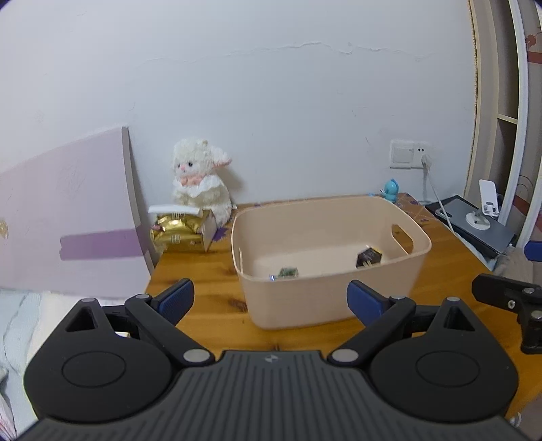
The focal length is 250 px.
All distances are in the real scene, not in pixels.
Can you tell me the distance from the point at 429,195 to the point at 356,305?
2.885ft

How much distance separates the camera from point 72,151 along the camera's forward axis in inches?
22.99

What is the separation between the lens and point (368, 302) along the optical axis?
113 mm

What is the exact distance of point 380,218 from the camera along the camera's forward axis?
0.482 m

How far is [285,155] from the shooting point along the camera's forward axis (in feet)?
2.332

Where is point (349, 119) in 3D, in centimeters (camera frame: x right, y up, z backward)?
(22.3, 29.4, -66.9)

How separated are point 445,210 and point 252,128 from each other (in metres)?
0.683

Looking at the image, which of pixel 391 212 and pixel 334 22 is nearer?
pixel 391 212

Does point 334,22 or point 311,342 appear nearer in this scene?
point 311,342

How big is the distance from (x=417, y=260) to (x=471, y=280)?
237 millimetres

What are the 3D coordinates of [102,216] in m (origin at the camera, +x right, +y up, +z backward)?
(-0.516, 0.016, -0.645)

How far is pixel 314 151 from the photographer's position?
2.334ft

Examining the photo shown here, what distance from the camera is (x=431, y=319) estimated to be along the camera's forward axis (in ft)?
0.268

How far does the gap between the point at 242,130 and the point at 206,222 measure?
0.280m

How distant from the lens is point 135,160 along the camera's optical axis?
0.674m

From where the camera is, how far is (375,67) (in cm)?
59.3

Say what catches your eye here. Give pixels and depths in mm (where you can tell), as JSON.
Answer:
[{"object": "dark small box", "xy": [368, 257], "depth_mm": 450}, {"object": "green packet", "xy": [288, 272]}, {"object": "wooden table", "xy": [203, 282], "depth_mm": 472}, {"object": "pink board", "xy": [68, 221], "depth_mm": 640}, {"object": "gold box", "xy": [181, 231], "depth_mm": 549}, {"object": "white plush lamb", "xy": [198, 185], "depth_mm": 601}]

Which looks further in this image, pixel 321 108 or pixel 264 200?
pixel 264 200
